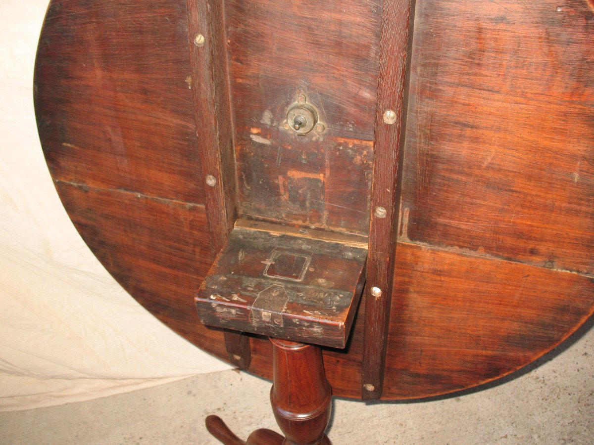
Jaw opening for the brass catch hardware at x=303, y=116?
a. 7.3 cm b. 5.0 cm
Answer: b
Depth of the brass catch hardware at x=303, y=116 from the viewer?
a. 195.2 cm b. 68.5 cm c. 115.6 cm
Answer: c
